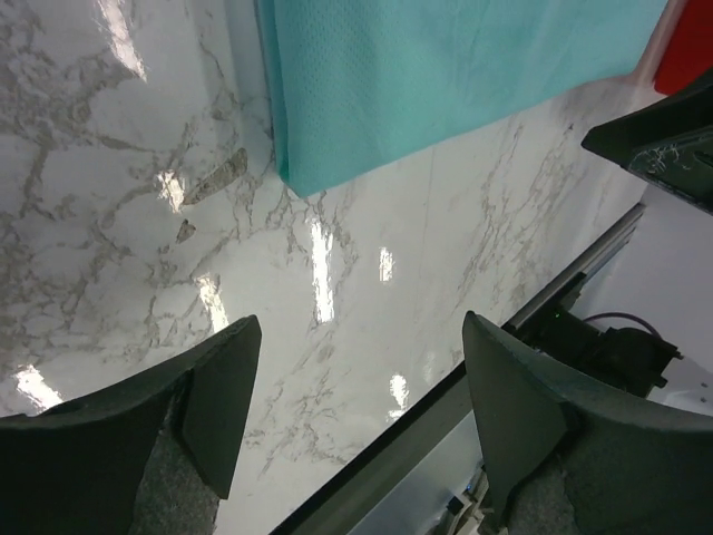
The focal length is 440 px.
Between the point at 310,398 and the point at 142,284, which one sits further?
the point at 310,398

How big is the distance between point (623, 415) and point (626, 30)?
222 millimetres

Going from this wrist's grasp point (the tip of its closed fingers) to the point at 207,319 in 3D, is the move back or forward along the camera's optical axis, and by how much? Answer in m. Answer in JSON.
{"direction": "forward", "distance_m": 0.026}

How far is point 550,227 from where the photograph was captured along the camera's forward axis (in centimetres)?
42.3

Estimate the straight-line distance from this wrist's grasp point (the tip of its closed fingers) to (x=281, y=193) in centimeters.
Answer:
5.9

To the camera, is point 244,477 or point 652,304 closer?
point 244,477

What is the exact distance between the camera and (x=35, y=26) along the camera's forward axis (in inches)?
3.74

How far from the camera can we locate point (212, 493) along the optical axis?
10.2 cm

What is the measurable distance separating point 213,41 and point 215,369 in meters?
0.090

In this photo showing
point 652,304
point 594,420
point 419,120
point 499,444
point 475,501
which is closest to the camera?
point 594,420

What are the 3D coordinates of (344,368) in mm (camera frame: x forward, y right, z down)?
(278, -11, 63)

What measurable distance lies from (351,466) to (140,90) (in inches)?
14.09

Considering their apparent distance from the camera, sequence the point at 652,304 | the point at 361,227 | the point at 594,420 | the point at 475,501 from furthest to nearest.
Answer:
the point at 475,501 > the point at 652,304 > the point at 361,227 > the point at 594,420

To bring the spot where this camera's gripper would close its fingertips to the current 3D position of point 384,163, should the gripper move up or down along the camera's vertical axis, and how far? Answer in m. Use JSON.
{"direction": "up", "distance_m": 0.059}

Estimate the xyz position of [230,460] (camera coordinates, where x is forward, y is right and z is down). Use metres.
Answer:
(0.116, -0.035, 0.051)

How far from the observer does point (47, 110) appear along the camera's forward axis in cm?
10.4

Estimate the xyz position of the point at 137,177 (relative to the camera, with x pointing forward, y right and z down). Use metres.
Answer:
(0.127, -0.066, -0.027)

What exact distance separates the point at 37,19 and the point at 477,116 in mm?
156

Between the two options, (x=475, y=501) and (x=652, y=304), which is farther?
(x=475, y=501)

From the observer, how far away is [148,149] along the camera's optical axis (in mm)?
125

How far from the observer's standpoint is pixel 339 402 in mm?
298

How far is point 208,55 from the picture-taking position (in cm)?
12.3

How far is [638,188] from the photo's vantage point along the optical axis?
2.007 feet

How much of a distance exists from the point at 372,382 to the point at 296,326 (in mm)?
121

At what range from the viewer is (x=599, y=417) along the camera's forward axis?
65 mm

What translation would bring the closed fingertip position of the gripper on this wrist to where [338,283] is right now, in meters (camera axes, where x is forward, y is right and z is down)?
(0.075, -0.011, -0.011)

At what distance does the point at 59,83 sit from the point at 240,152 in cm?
5.3
